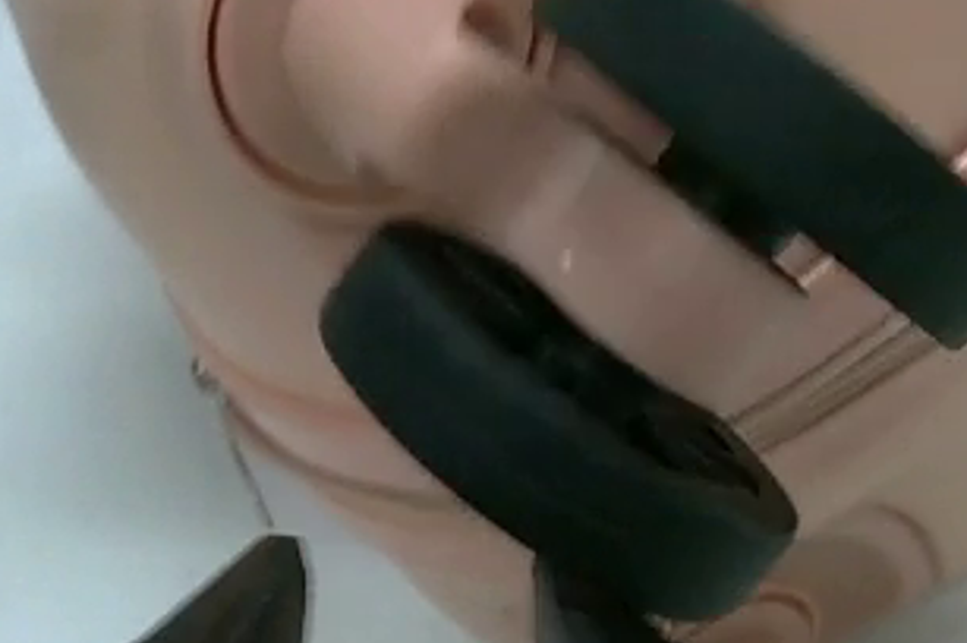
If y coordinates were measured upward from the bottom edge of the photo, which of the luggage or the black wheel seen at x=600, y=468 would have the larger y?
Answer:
The luggage.
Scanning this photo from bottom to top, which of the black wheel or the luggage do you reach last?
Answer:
The luggage.
